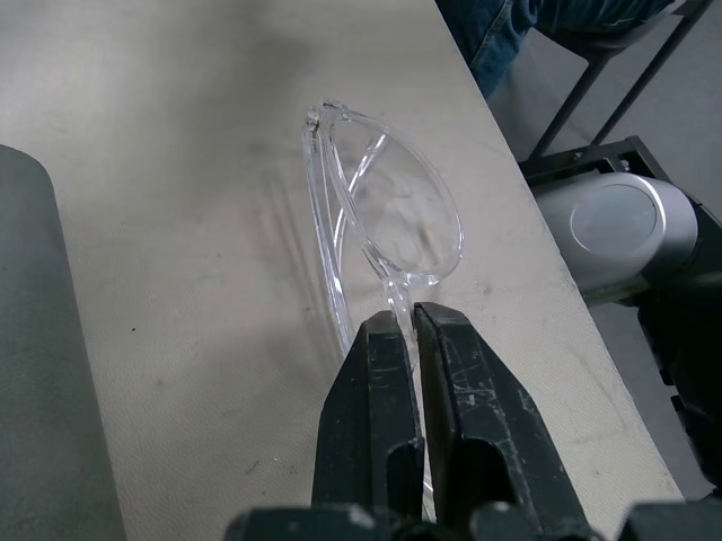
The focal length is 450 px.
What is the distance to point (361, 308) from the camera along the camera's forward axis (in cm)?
13.4

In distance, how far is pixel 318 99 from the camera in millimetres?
163

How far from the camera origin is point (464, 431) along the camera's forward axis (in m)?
0.062

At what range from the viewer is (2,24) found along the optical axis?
0.514 feet

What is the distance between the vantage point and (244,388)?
0.119 meters

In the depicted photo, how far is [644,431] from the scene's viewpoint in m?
0.132

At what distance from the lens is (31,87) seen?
14.7cm

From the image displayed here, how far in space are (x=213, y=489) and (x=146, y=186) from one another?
0.092 m

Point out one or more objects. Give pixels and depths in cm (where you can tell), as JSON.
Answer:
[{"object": "glasses", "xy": [388, 220]}, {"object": "table", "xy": [192, 259], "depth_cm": 13.2}]

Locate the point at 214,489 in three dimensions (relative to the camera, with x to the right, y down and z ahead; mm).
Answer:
(-36, 53, 108)

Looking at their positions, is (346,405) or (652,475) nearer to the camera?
(346,405)

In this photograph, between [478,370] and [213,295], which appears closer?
[478,370]

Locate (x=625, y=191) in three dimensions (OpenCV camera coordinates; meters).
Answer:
(0.178, -0.055, 0.300)

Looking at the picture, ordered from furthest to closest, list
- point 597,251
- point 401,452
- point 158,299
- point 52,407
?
1. point 597,251
2. point 158,299
3. point 52,407
4. point 401,452

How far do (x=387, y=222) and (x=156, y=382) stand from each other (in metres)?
0.082

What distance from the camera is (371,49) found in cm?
18.0

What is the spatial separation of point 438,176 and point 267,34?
88 millimetres

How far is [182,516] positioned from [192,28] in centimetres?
16.6
